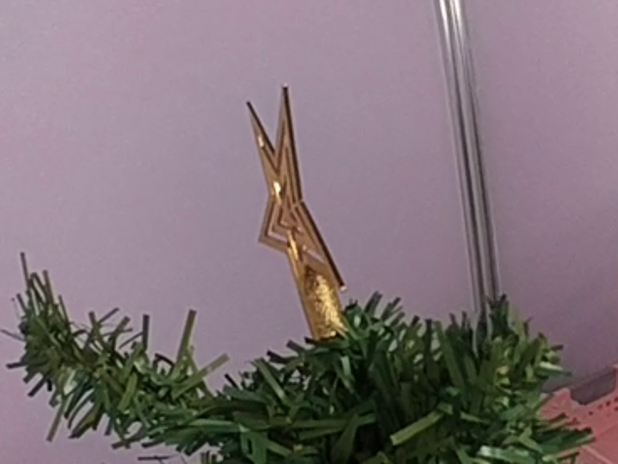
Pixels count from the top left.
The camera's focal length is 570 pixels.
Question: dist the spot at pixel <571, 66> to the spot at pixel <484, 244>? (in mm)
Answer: Approx. 306 millimetres.

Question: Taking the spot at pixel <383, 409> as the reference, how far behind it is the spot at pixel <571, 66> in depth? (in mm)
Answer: Approx. 546 millimetres.

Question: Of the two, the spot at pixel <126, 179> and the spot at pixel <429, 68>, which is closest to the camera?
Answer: The spot at pixel <126, 179>.

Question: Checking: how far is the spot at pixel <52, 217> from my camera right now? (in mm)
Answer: Approx. 487 millimetres.

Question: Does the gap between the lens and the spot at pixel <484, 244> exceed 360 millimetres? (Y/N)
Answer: Y.

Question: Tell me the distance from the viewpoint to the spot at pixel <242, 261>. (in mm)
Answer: Approx. 614 millimetres.

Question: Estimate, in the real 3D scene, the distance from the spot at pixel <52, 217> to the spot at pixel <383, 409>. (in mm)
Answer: Approx. 437 millimetres.

